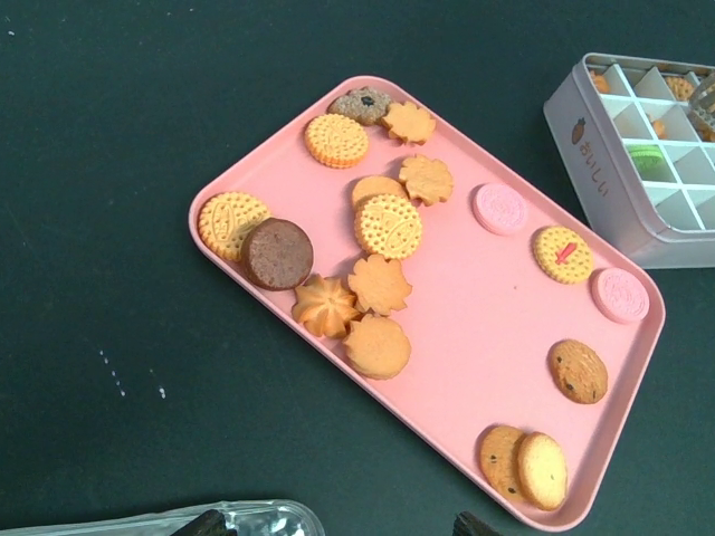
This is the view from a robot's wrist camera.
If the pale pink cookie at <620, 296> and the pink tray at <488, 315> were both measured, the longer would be the pink tray.
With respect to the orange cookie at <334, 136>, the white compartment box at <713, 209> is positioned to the right in the frame.
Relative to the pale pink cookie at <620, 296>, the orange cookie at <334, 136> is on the left in the image.
